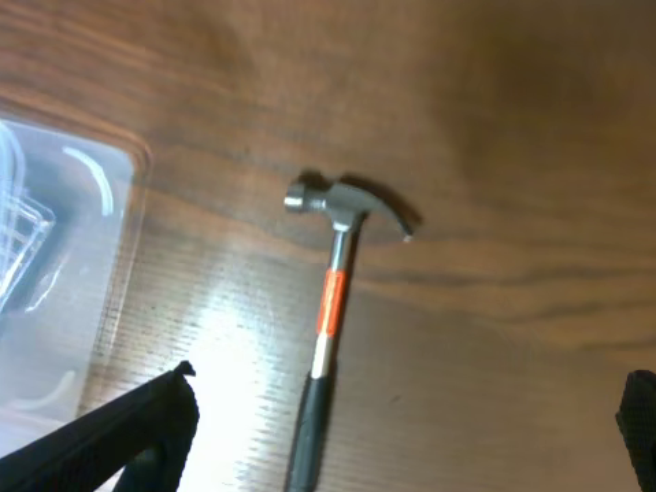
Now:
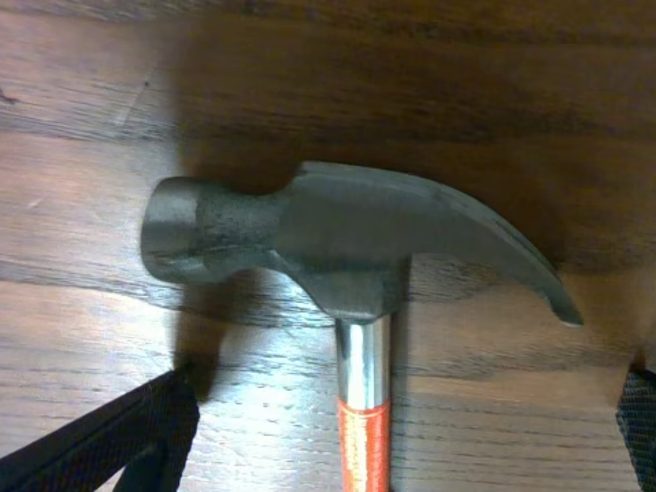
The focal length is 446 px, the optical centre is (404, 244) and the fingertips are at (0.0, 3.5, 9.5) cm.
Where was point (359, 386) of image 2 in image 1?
[337, 259]
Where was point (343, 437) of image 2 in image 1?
[325, 286]
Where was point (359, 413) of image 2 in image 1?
[334, 273]
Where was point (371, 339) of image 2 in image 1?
[344, 240]
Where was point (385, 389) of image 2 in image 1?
[346, 267]
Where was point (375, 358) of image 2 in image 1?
[344, 249]
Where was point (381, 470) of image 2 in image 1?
[337, 307]
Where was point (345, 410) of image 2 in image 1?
[329, 271]
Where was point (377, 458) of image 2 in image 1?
[337, 299]
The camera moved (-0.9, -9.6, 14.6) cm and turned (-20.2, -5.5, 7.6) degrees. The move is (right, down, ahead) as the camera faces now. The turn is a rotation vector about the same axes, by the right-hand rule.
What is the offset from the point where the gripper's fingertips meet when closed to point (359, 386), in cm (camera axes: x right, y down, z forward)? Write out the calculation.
Match in image 1: (337, 259)
Lens distortion: small
Without the rotation = (337, 259) rotated by (20.2, 5.5, -7.6) degrees = (370, 104)
Parallax in y = 104 − 386 = -282 px
Pixels from centre = 104 − 244 = -140 px
Depth = (focal length × move down − pixels from centre × move ahead) / parallax = (446 × (-9.6) − (-140) × 14.6) / (-282) = (-4281.6 − (-2044)) / (-282) = -2237.6 / (-282) = 7.9 cm
Right of the camera = (x − centre x) × depth / focal length = (359 − 404) × 7.9 / 446 = -0.8 cm
Down from the camera = (y − centre y) × depth / focal length = (386 − 244) × 7.9 / 446 = 2.5 cm
From the fingertips = (right, down, depth) − fingertips = (-0.8, 2.5, 7.9) − (0.0, 3.5, 9.5) = (-0.8, -1.0, -1.6) cm
Between the fingers? maybe
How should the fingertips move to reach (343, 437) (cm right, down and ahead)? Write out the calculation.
Match in image 1: (325, 286)
Lens distortion: small
Without the rotation = (325, 286) rotated by (20.2, 5.5, -7.6) degrees = (363, 134)
Parallax in y = 134 − 437 = -303 px
Pixels from centre = 134 − 244 = -110 px
Depth = (focal length × move down − pixels from centre × move ahead) / parallax = (446 × (-9.6) − (-110) × 14.6) / (-303) = (-4281.6 − (-1606)) / (-303) = -2675.6 / (-303) = 8.8 cm
Right of the camera = (x − centre x) × depth / focal length = (343 − 404) × 8.8 / 446 = -1.2 cm
Down from the camera = (y − centre y) × depth / focal length = (437 − 244) × 8.8 / 446 = 3.8 cm
From the fingertips = (right, down, depth) − fingertips = (-1.2, 3.8, 8.8) − (0.0, 3.5, 9.5) = (-1.2, 0.3, -0.7) cm
Between the fingers? yes
